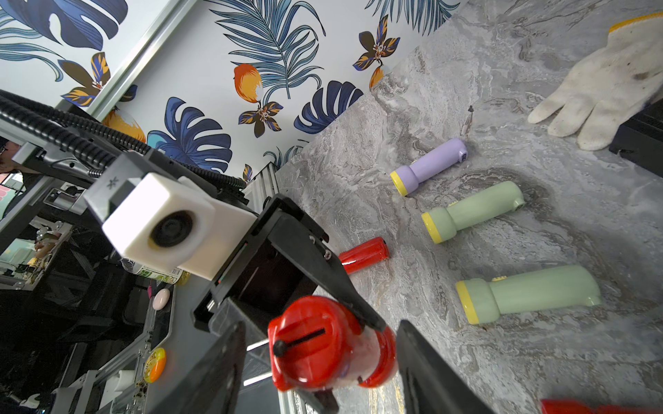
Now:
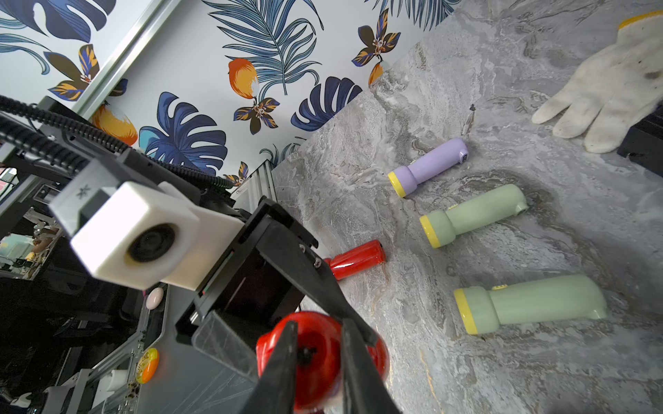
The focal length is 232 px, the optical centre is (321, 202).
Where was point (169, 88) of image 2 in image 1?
[176, 93]
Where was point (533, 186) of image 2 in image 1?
[530, 183]
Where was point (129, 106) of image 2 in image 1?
[138, 111]
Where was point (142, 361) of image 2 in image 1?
[150, 361]
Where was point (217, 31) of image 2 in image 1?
[223, 38]
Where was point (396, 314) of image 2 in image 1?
[400, 308]
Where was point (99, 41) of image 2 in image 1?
[111, 49]
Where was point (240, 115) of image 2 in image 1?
[245, 119]
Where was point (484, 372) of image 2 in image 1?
[486, 360]
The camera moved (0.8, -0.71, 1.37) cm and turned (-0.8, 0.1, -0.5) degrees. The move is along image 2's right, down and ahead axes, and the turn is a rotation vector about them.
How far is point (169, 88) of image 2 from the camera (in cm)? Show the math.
In image 1: (176, 93)
Lens distortion: small, but non-square pixels can throw off triangulation
Depth ≈ 53.7 cm
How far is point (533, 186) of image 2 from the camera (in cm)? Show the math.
In image 1: (530, 183)
Lens distortion: small
Corrected for the turn = (530, 183) rotated by (0.8, -0.1, 0.5) degrees = (530, 182)
Parallax in y = 182 - 186 = -4 px, too small to triangulate
Depth ≈ 30.6 cm
